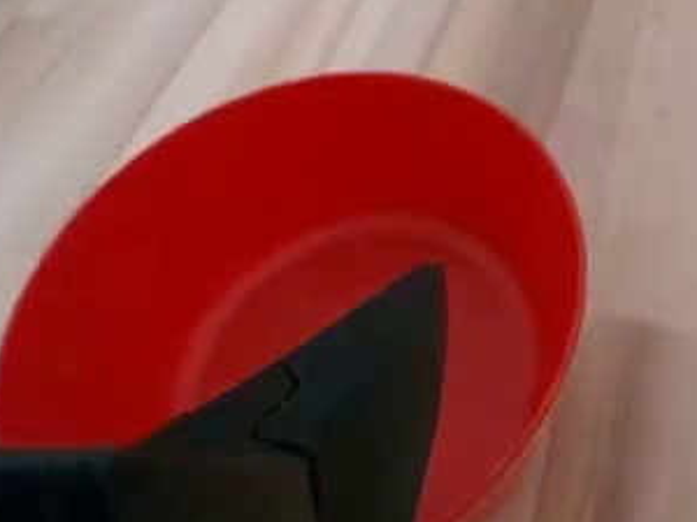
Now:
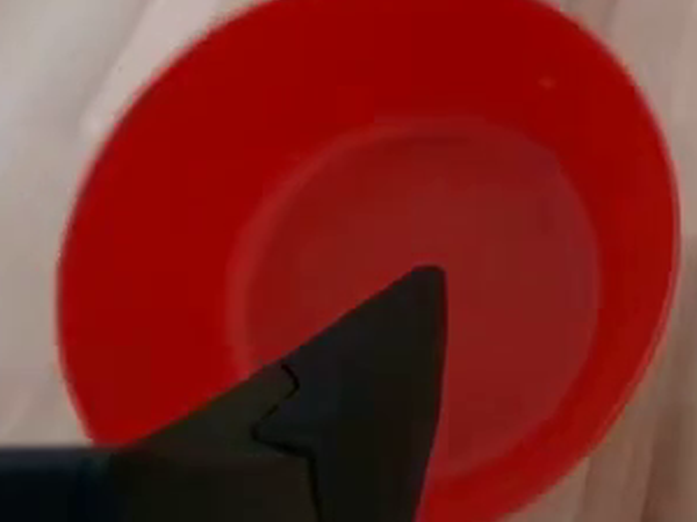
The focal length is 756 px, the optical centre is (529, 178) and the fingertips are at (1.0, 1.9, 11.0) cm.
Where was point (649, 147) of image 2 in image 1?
[571, 229]
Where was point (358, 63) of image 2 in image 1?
[320, 161]
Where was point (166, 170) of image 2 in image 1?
[130, 249]
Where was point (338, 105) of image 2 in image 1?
[299, 203]
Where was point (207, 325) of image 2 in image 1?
[154, 408]
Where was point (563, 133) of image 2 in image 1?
[499, 222]
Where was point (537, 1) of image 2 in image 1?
[486, 102]
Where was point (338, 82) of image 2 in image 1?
[300, 179]
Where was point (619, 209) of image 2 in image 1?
[547, 284]
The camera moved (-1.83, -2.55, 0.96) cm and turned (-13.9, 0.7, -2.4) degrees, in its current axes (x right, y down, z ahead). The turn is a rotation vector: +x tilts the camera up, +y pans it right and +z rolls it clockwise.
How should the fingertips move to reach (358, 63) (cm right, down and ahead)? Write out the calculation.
Match in image 1: (320, 161)
Lens distortion: small
Corrected for the turn = (320, 161) rotated by (13.9, -0.7, 2.4) degrees = (307, -37)
Disparity in y = -37 - 63 = -100 px
Pixels from centre = -37 - 178 = -215 px
Depth = (focal length * move down - pixels from centre * move ahead) / disparity = (756 * (-2.55) - (-215) * 0.96) / (-100) = (-1927.8 - (-206.4)) / (-100) = -1721.4 / (-100) = 17.2 cm
Right of the camera = (x - centre x) * depth / focal length = (358 - 529) * 17.2 / 756 = -3.9 cm
Down from the camera = (y - centre y) * depth / focal length = (63 - 178) * 17.2 / 756 = -2.6 cm
Offset = (right, down, depth) - fingertips = (-3.9, -2.6, 17.2) - (1.0, 1.9, 11.0) = (-4.9, -4.5, 6.2) cm
Would closing now pinch that exact spot? no
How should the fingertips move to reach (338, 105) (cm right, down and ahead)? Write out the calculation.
Match in image 1: (299, 203)
Lens distortion: small
Corrected for the turn = (299, 203) rotated by (13.9, -0.7, 2.4) degrees = (286, 7)
Disparity in y = 7 - 105 = -98 px
Pixels from centre = 7 - 178 = -171 px
Depth = (focal length * move down - pixels from centre * move ahead) / disparity = (756 * (-2.55) - (-171) * 0.96) / (-98) = (-1927.8 - (-164.16)) / (-98) = -1763.64 / (-98) = 18.0 cm
Right of the camera = (x - centre x) * depth / focal length = (338 - 529) * 18.0 / 756 = -4.5 cm
Down from the camera = (y - centre y) * depth / focal length = (105 - 178) * 18.0 / 756 = -1.7 cm
Offset = (right, down, depth) - fingertips = (-4.5, -1.7, 18.0) - (1.0, 1.9, 11.0) = (-5.5, -3.6, 7.0) cm
Would closing now pinch that exact spot? no
